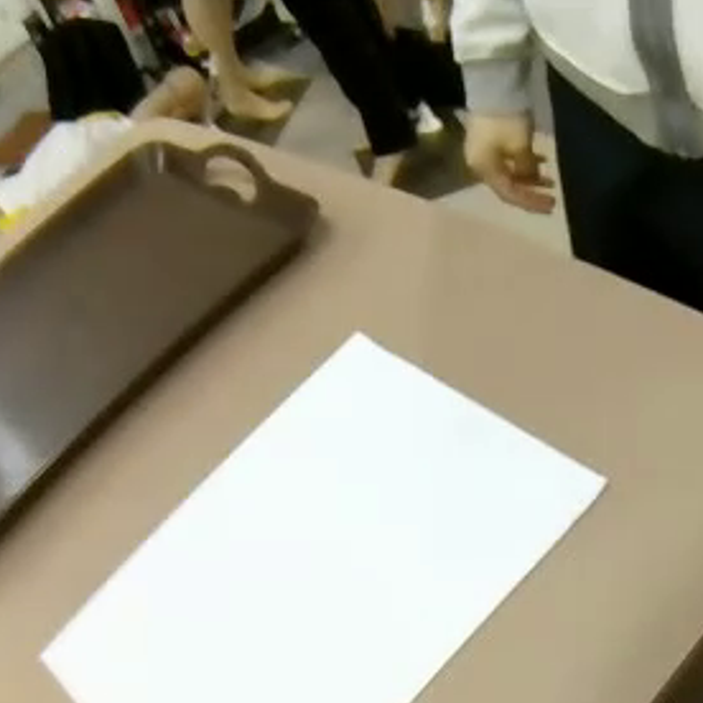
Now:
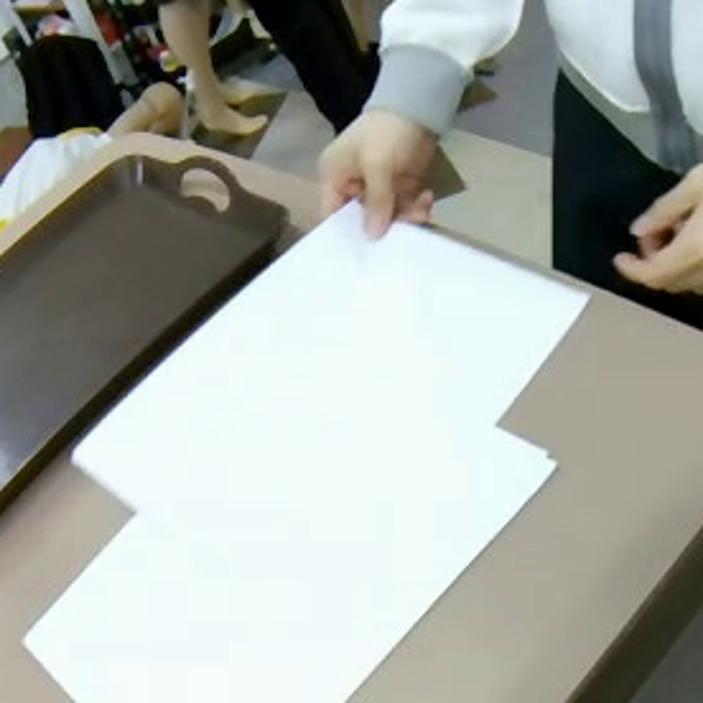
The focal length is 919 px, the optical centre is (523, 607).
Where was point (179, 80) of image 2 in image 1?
[202, 64]
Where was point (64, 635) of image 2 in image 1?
[83, 652]
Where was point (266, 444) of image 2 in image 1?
[297, 452]
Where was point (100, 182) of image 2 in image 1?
[121, 168]
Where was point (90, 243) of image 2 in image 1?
[111, 234]
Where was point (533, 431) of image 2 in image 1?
[579, 446]
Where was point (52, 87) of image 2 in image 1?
[72, 71]
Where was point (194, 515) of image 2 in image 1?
[221, 527]
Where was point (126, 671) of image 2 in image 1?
[149, 693]
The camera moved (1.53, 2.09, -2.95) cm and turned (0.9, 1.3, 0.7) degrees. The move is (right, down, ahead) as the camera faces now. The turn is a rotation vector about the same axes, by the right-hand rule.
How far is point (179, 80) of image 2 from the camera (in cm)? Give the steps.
In image 1: (202, 64)
Lens distortion: too large to triangulate
Estimated depth: about 237.3 cm
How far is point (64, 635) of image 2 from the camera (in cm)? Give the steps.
In image 1: (83, 652)
Lens distortion: too large to triangulate
Estimated depth: about 54.2 cm
